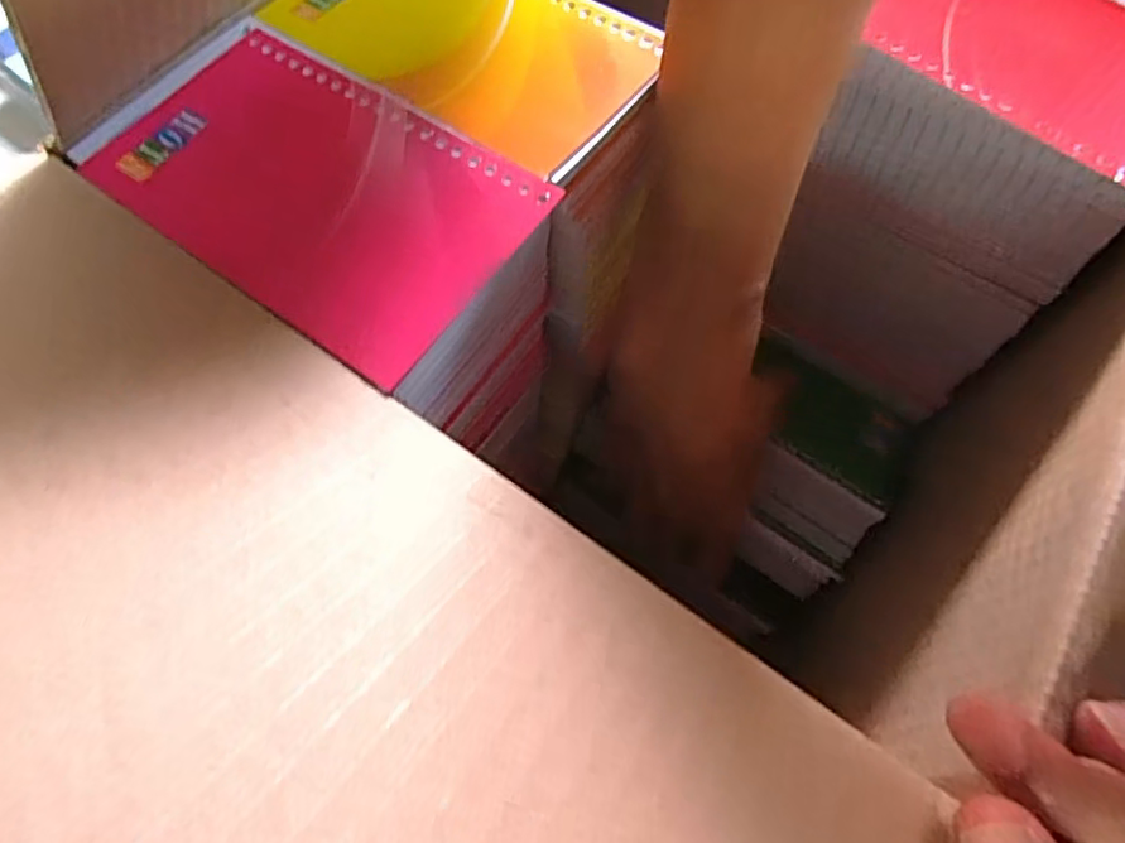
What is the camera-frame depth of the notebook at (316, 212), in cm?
23.0
